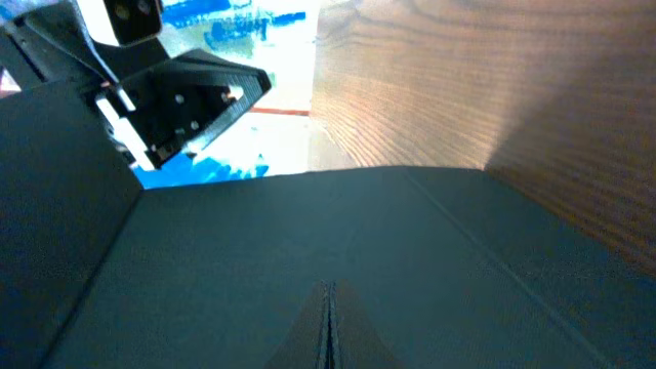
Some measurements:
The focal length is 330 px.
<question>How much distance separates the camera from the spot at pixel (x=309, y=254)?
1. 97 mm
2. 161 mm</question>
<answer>2</answer>
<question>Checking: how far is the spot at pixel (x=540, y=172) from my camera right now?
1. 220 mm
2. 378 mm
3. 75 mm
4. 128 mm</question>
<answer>1</answer>
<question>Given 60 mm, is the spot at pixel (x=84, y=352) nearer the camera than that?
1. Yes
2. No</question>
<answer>2</answer>
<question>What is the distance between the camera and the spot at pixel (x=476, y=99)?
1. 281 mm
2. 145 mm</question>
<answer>1</answer>
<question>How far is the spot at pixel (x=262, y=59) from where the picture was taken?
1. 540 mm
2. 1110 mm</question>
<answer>2</answer>
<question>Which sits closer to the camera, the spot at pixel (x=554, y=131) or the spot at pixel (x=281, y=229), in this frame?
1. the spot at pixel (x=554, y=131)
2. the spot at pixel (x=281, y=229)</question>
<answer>2</answer>
